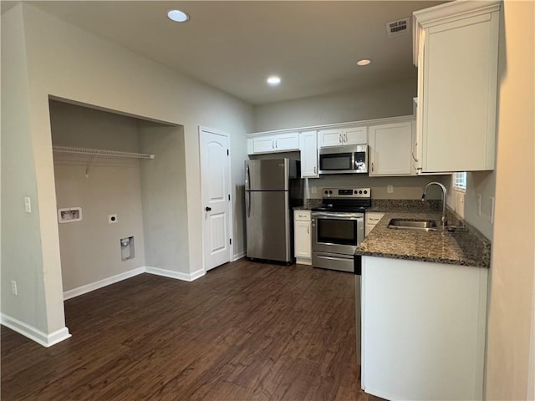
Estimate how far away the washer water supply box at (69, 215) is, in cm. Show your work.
Edge pixels: (58, 216), (82, 213)
Actual size ~ 27.4 cm
Size in the image = sqrt((82 - 58)**2 + (216 - 213)**2) = 24 px
Focal length ~ 290 px
Distance from the camera = focal length * actual size / size in the image = 290 * 27.4 / 24 = 331.1 cm
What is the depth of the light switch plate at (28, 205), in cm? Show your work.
Edge pixels: (27, 196), (28, 213)
Actual size ~ 13.5 cm
Size in the image = sqrt((28 - 27)**2 + (213 - 196)**2) = 17 px
Distance from the camera = focal length * actual size / size in the image = 290 * 13.5 / 17 = 230.3 cm
